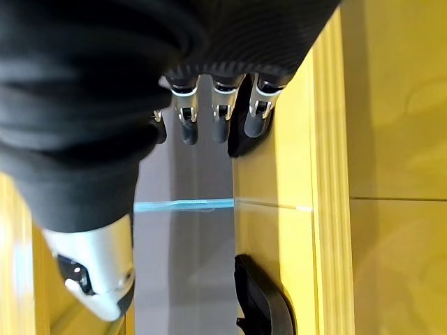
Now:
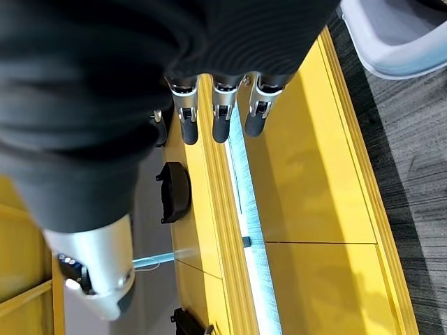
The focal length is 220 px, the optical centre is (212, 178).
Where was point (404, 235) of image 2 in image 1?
out of view
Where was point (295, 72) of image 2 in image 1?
on the gripper
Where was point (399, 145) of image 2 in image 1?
out of view
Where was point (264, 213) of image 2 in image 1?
hidden
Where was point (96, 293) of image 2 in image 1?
on the gripper
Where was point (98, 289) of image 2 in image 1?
on the gripper
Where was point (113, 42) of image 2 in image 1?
on the gripper
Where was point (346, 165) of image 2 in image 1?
out of view
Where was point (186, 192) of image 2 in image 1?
hidden
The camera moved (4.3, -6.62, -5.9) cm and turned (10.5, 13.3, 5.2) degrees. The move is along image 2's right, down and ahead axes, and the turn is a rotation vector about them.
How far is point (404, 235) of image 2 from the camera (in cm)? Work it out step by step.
Same point in image 1: out of view, so can't triangulate
Depth by eye ≈ 55.5 cm
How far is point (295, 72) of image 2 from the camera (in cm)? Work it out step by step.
Same point in image 1: it moves with the camera, so can't triangulate
Depth by eye ≈ 8.8 cm
